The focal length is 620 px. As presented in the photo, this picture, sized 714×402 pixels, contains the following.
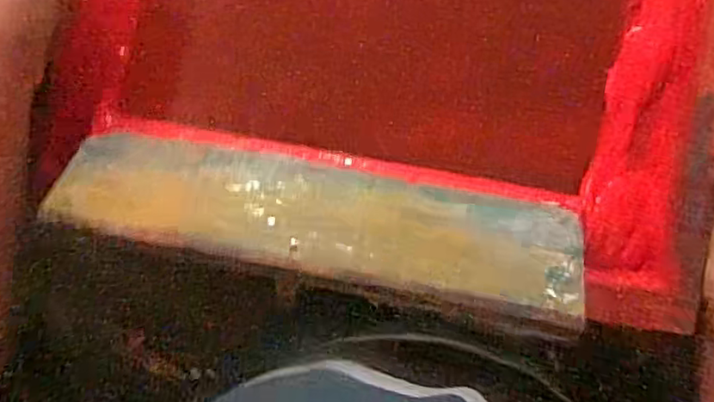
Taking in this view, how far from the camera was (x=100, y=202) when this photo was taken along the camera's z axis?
44.5cm

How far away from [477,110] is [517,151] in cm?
5.1

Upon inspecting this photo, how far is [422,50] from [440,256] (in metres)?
0.216

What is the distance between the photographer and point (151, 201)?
1.480 ft

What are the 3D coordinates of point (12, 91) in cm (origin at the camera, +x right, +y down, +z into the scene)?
(-25.8, -8.2, 45.4)

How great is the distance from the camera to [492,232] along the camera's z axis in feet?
1.482

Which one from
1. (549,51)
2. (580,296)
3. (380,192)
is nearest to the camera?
(580,296)

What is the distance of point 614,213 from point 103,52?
423 millimetres

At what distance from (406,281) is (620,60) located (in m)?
0.235

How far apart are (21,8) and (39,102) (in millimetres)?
70

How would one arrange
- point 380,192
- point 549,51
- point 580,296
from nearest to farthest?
1. point 580,296
2. point 380,192
3. point 549,51

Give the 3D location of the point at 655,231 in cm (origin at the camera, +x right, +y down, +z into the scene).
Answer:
(21.7, 2.2, 46.4)

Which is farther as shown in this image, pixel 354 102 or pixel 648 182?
pixel 354 102

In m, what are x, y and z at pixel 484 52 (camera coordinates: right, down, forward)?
(0.112, -0.131, 0.547)

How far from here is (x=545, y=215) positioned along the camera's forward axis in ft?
1.507

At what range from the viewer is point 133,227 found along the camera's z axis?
1.430 ft

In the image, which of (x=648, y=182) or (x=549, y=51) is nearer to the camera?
(x=648, y=182)

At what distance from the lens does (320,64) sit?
1.861 feet

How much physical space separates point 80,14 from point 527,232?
0.384 metres

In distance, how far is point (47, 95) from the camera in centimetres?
47.4

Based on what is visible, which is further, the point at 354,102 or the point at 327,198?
the point at 354,102

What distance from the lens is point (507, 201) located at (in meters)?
0.469

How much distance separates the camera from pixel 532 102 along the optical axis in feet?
1.741
